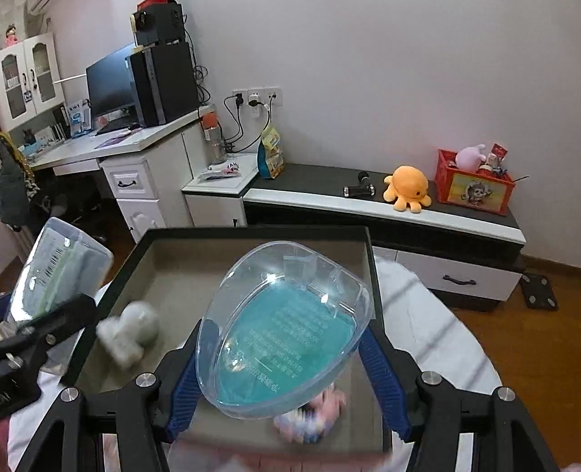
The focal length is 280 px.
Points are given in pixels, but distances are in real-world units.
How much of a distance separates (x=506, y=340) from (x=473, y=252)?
450 millimetres

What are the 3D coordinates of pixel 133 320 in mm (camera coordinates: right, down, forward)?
(-153, 80, 231)

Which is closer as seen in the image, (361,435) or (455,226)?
(361,435)

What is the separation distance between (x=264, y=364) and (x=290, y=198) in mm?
1006

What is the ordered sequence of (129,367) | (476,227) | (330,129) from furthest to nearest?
(330,129) → (476,227) → (129,367)

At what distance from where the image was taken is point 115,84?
116.7 cm

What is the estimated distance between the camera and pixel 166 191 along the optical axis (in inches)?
43.24

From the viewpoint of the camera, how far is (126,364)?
0.682ft

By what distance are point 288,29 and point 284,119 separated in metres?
0.448

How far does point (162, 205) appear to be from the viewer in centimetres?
109.2

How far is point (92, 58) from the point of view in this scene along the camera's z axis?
1.241 meters

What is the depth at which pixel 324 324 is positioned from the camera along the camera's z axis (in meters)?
0.116

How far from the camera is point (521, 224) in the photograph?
110.8 cm

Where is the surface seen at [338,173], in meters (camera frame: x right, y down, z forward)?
(0.218, -0.287, 1.241)

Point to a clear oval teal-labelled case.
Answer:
(287, 330)

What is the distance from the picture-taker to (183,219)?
1.235 metres

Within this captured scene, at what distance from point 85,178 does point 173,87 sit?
99.0 centimetres

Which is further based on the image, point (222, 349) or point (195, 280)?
point (195, 280)
